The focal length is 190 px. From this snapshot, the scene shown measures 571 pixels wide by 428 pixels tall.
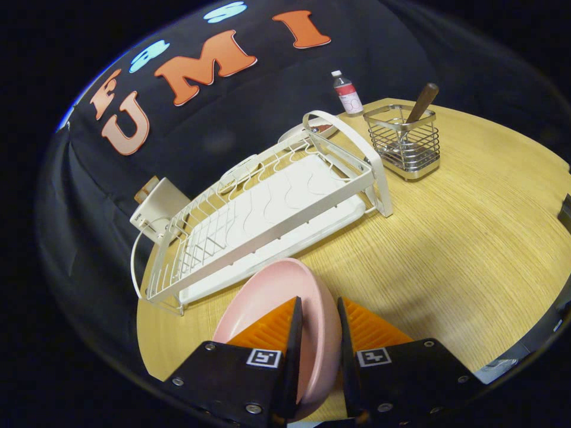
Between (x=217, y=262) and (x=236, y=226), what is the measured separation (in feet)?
0.527

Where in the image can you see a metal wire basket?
(405,146)

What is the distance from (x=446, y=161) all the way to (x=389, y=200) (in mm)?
142

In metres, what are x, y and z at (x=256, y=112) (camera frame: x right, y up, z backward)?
(-0.125, 0.431, -0.626)

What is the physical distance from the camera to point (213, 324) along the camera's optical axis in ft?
0.729

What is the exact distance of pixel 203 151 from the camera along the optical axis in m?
0.700

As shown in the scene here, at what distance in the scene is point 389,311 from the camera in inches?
5.04

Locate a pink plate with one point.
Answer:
(267,296)

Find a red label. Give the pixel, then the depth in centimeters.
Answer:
[346, 91], 43.6 centimeters

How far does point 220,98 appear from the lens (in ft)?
1.870

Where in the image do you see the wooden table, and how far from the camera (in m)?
[467, 238], 0.125 m

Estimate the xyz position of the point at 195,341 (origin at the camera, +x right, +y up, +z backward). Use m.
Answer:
(-0.152, -0.218, -0.212)

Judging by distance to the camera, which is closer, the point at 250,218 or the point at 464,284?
the point at 464,284

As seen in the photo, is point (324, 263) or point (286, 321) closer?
point (286, 321)

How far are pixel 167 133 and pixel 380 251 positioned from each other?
0.848m

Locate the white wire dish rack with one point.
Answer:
[264, 214]

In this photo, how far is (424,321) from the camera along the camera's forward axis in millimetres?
103

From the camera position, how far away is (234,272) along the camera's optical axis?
0.828 feet

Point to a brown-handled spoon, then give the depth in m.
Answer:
(423, 101), 0.120 m

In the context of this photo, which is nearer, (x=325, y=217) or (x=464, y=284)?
(x=464, y=284)

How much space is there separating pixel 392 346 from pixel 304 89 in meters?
0.793

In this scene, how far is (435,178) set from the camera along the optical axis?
0.198 meters

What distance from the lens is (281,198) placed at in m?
0.333
